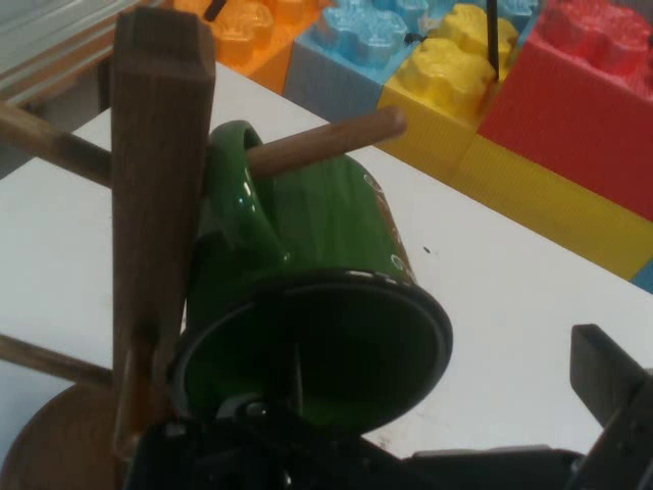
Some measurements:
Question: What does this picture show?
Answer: A green mug with a dark rim hangs on a wooden mug tree on a white surface, with large colourful toy-style blocks behind it and black gripper parts at the bottom.

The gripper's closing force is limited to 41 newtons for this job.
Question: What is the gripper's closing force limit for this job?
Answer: 41 newtons

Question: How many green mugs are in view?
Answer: There is one green mug.

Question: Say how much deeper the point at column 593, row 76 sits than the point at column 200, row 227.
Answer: 58.0 cm

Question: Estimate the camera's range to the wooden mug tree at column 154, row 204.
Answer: 17.6 cm

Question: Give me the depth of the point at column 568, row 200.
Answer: 90.5 cm

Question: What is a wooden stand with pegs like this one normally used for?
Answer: Hanging mugs

